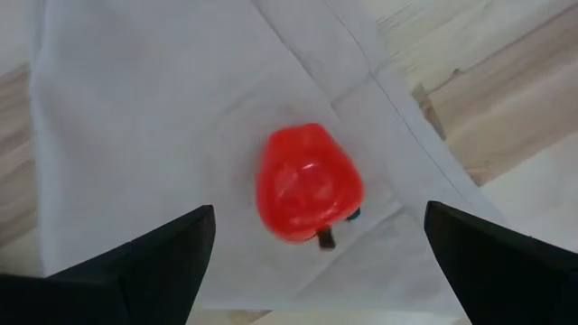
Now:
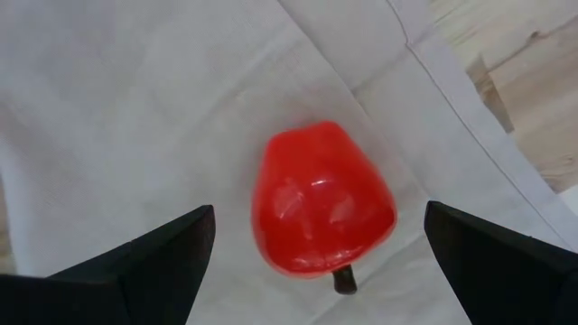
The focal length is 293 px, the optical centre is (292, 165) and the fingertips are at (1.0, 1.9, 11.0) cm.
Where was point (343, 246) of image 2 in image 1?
[326, 212]
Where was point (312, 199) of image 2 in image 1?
[303, 178]
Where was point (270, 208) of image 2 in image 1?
[272, 185]
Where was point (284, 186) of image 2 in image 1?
[283, 169]
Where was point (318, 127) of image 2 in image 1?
[307, 127]
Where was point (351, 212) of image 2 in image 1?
[332, 188]
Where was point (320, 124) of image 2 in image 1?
[308, 124]
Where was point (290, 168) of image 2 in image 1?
[287, 155]
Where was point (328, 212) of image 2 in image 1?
[315, 187]
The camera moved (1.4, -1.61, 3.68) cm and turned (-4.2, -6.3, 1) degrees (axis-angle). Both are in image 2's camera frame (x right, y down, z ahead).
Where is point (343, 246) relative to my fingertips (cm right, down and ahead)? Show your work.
In image 1: (326, 212)
Lens distortion: small
Without the rotation = (326, 212) rotated by (4.2, 6.3, -1) degrees = (359, 190)
Disparity in y = 190 - 246 = -56 px
Pixels from centre = 190 - 165 = 25 px
Depth = (focal length * move down - pixels from centre * move ahead) / disparity = (293 * (-1.61) - 25 * 3.68) / (-56) = (-471.73 - 92) / (-56) = -563.73 / (-56) = 10.1 cm
Right of the camera = (x - centre x) * depth / focal length = (343 - 292) * 10.1 / 293 = 1.8 cm
Down from the camera = (y - centre y) * depth / focal length = (246 - 165) * 10.1 / 293 = 2.8 cm
From the fingertips = (right, down, depth) - fingertips = (1.8, 2.8, 10.1) - (1.0, 1.9, 11.0) = (0.8, 0.9, -0.9) cm
Between the fingers? yes
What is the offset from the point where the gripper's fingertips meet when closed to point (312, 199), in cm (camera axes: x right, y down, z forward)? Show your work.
In image 1: (303, 178)
Lens distortion: small
Without the rotation = (303, 178) rotated by (4.2, 6.3, -1) degrees = (336, 156)
Disparity in y = 156 - 199 = -43 px
Pixels from centre = 156 - 165 = -9 px
Depth = (focal length * move down - pixels from centre * move ahead) / disparity = (293 * (-1.61) - (-9) * 3.68) / (-43) = (-471.73 - (-33.12)) / (-43) = -438.61 / (-43) = 10.2 cm
Right of the camera = (x - centre x) * depth / focal length = (312 - 292) * 10.2 / 293 = 0.7 cm
Down from the camera = (y - centre y) * depth / focal length = (199 - 165) * 10.2 / 293 = 1.2 cm
From the fingertips = (right, down, depth) - fingertips = (0.7, 1.2, 10.2) - (1.0, 1.9, 11.0) = (-0.3, -0.7, -0.8) cm
Between the fingers? yes
